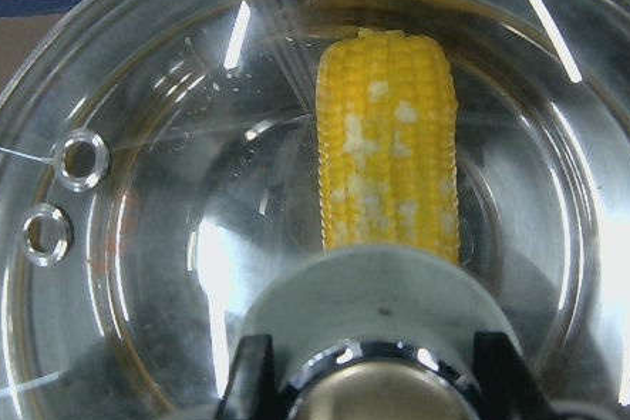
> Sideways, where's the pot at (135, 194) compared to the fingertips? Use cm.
left by 8.1
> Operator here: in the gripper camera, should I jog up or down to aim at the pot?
up
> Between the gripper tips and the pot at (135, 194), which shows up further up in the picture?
the pot at (135, 194)
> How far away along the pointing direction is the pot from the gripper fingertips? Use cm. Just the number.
8.4
